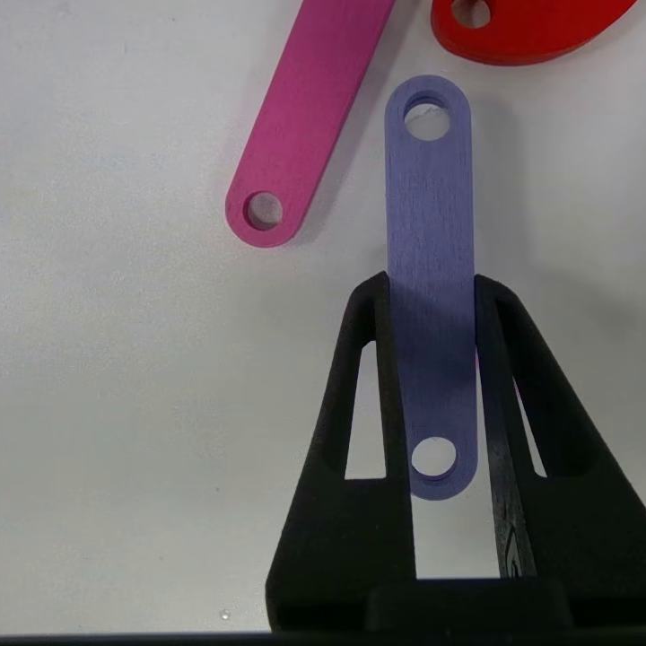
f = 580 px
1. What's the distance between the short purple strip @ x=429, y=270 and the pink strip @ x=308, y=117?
5 centimeters
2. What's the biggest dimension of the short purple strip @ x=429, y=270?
9 centimeters
